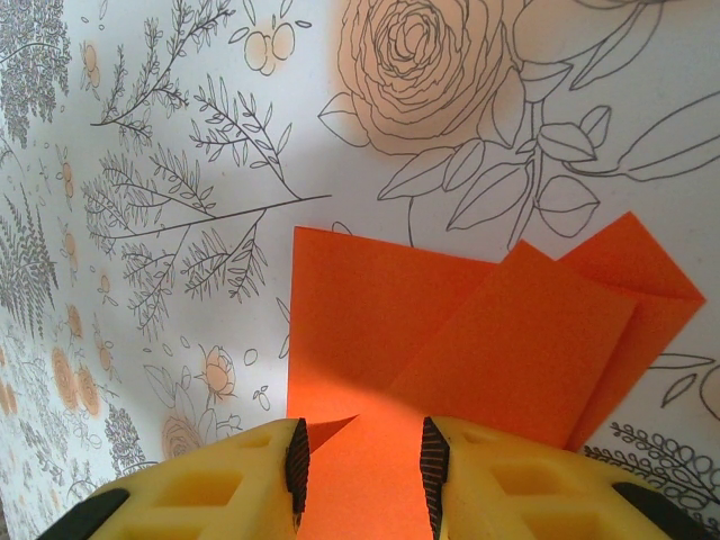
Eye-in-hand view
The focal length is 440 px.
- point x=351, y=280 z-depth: 10.0 cm
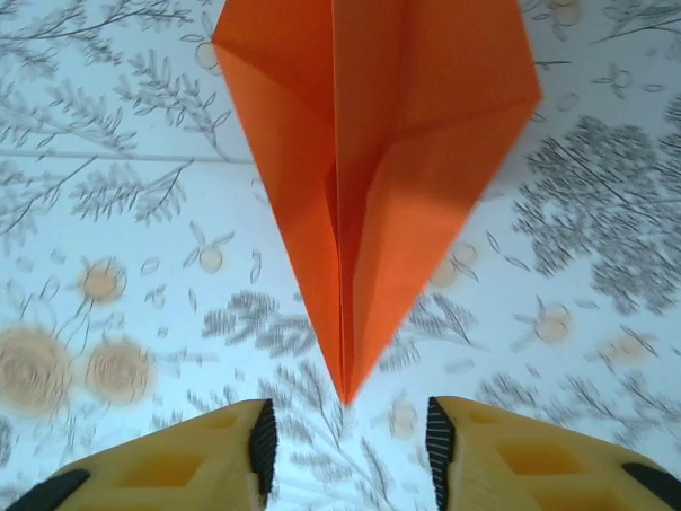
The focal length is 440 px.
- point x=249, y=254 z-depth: 17.4 cm
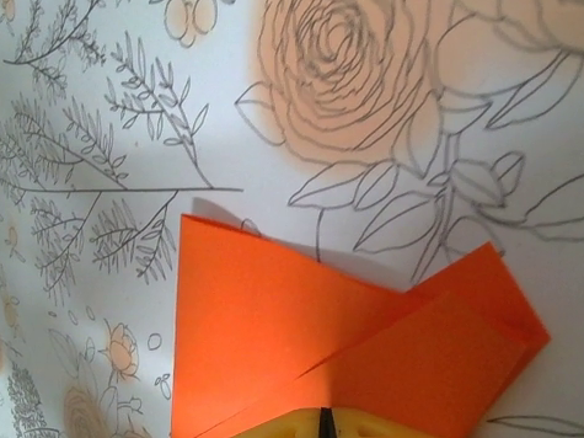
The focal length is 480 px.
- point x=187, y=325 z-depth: 12.1 cm
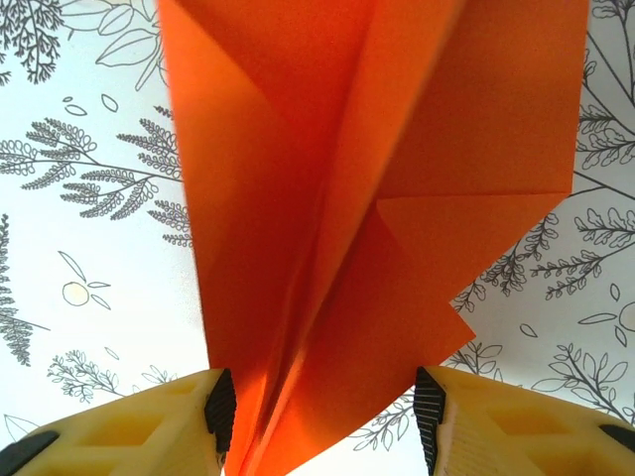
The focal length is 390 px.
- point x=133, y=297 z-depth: 11.6 cm
